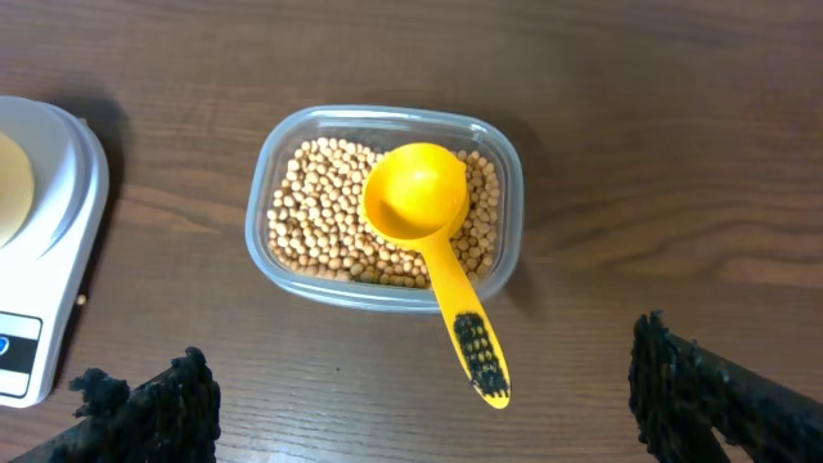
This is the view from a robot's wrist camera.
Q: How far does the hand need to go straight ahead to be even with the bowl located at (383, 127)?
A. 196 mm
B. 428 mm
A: A
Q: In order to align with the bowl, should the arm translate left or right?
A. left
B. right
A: A
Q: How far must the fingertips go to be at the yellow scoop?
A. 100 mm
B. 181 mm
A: B
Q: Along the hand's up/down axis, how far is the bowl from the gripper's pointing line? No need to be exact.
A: 20 mm up.
